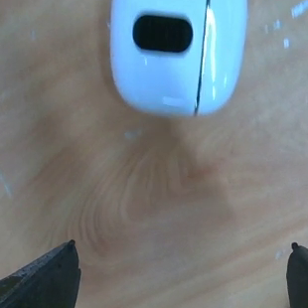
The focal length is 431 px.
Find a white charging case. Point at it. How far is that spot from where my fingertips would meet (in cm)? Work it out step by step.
Where the fingertips would meet: at (182, 254), depth ≈ 14.9 cm
White charging case: at (179, 35), depth ≈ 13.5 cm
Ahead = object depth − fingertip depth = 13.5 − 14.9 = -1.4 cm
Right of the fingertips ≈ -0.1 cm
Down from the fingertips ≈ -7.1 cm
Distance = √(ahead² + right² + down²) = √((-1.4)² + (-0.1)² + (-7.1)²) = 7.2 cm
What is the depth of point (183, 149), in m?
0.17
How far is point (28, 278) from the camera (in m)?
0.11
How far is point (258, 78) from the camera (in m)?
0.17
